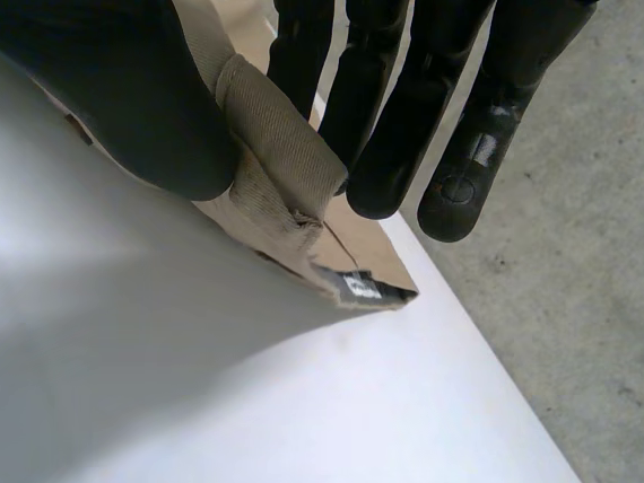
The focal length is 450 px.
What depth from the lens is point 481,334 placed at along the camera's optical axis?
61.1 centimetres

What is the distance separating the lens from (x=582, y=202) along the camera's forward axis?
1.802 feet

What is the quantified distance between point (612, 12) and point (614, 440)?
0.513 m

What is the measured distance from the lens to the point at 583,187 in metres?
0.547

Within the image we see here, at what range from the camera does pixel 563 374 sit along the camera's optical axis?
0.573m

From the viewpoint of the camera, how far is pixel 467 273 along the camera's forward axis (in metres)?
0.619

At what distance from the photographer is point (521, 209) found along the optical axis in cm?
58.2

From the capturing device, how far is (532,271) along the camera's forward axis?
0.581 m

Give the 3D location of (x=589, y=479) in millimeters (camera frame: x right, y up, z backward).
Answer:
(333, -297, -567)

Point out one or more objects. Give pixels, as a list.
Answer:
- small label (363, 289)

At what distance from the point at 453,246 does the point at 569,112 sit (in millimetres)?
221

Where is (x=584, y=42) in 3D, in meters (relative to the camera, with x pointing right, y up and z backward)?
(0.318, 0.242, -0.535)

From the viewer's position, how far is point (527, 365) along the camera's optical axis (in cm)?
59.2

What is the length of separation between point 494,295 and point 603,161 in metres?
0.211

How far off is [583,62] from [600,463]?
49.3 cm
